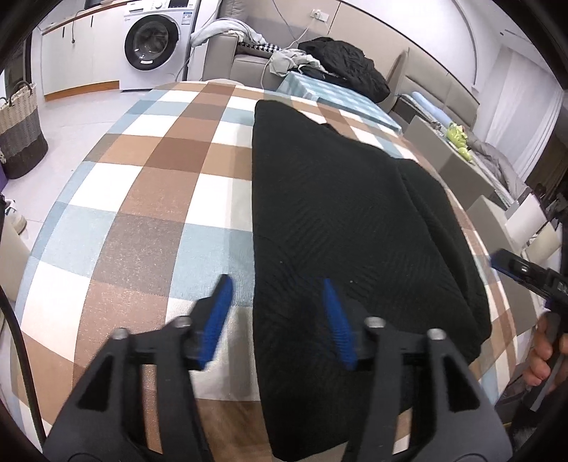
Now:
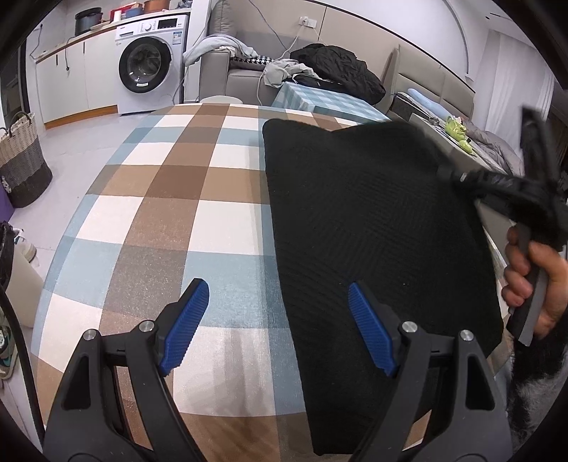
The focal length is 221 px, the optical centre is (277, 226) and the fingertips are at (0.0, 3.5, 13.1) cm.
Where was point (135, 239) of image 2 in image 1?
[130, 208]
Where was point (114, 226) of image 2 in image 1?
[109, 193]
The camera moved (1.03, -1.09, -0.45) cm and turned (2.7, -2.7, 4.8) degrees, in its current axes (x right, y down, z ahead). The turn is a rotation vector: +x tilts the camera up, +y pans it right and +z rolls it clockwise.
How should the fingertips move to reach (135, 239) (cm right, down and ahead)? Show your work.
In image 1: (130, 208)
Lens distortion: too large to triangulate
Depth by eye ≈ 18.7 cm
Right of the camera ≈ -14.3 cm
Down from the camera ≈ 1.4 cm
From the fingertips = (right, down, depth) - fingertips = (-14.3, 1.4, 18.7) - (0.0, 3.5, 13.1) = (-14.3, -2.1, 5.6) cm
Would closing now pinch that exact spot? no
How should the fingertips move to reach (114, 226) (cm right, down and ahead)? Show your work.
In image 1: (109, 193)
Lens distortion: too large to triangulate
Depth by eye ≈ 19.1 cm
Right of the camera ≈ -17.7 cm
Down from the camera ≈ 0.1 cm
From the fingertips = (right, down, depth) - fingertips = (-17.7, 0.1, 19.1) - (0.0, 3.5, 13.1) = (-17.7, -3.4, 6.0) cm
Would closing now pinch that exact spot? no
